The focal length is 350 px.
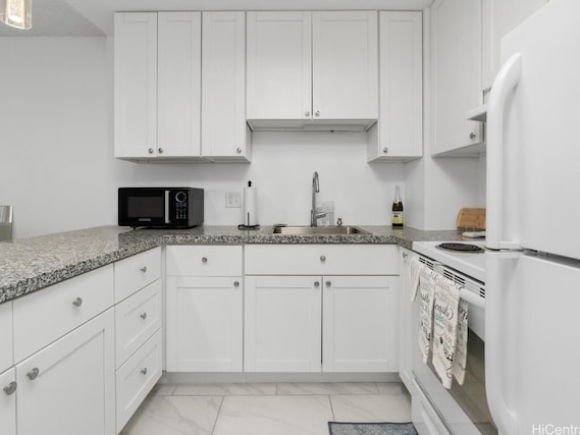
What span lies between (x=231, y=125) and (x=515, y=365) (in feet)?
6.61

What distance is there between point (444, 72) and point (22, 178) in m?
3.04

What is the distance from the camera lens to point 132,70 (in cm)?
228

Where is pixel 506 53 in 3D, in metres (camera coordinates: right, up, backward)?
(0.42, 0.32, -0.69)

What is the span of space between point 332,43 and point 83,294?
198 cm

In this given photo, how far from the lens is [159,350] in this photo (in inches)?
75.3

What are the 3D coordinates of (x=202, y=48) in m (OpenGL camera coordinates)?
(-0.56, 1.08, -2.26)

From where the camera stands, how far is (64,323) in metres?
1.08

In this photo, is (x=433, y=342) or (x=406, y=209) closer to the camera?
(x=433, y=342)

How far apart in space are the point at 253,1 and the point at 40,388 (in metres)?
2.20

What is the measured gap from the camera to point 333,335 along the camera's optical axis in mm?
1999

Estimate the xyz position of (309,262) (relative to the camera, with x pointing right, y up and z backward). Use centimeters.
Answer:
(11, -25, -198)

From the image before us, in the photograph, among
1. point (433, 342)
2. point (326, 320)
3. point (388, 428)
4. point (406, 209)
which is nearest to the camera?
point (433, 342)

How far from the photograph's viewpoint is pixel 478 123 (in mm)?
1664

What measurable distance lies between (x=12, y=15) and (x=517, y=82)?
154 centimetres

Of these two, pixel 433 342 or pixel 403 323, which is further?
pixel 403 323

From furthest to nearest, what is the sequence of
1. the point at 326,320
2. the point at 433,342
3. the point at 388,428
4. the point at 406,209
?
1. the point at 406,209
2. the point at 326,320
3. the point at 388,428
4. the point at 433,342

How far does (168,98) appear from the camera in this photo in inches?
89.7

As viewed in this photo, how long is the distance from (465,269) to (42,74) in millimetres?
3149

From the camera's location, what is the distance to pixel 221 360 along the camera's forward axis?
200 centimetres

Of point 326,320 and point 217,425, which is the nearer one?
point 217,425

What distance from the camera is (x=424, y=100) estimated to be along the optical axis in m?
2.25

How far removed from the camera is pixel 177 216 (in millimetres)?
2185
